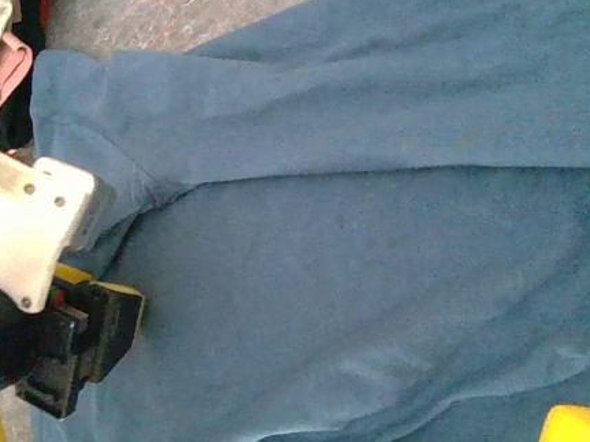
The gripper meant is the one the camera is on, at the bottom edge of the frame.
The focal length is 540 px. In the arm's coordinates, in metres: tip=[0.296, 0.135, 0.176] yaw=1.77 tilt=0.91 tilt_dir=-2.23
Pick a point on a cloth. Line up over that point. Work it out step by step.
Cloth: at (405, 225)
Going straight down, the gripper lands at: (528, 374)
Error right in the picture ≈ -0.049 m
Error up in the picture ≈ 0.067 m
Picture right, in the arm's axes = (cos(yaw), sin(yaw)) = (cos(1.77), sin(1.77)) = (-0.198, 0.980)
Picture up, in the arm's axes = (-sin(yaw), cos(yaw)) = (-0.980, -0.198)
Move = error right × picture right + error up × picture up = -0.049 × (-0.198, 0.980) + 0.067 × (-0.980, -0.198) = (-0.056, -0.061) m
Goal = tip + move = (0.296, 0.135) + (-0.056, -0.061) = (0.240, 0.074) m
Length of the move = √((-0.056)² + (-0.061)²) = 0.083 m
Already lined up (within 0.02 m)? 0.083 ≥ 0.02, so no
